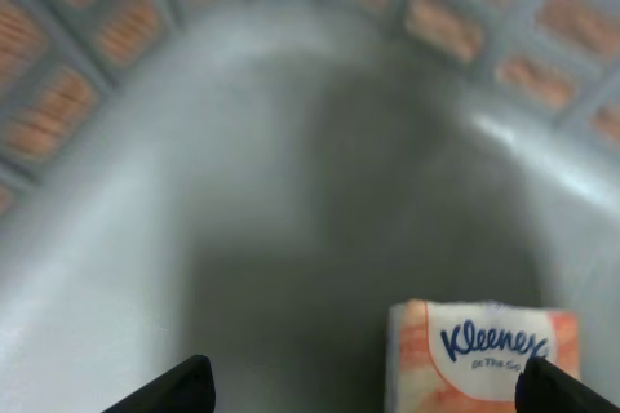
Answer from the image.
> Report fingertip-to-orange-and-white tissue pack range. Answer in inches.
1.2 inches
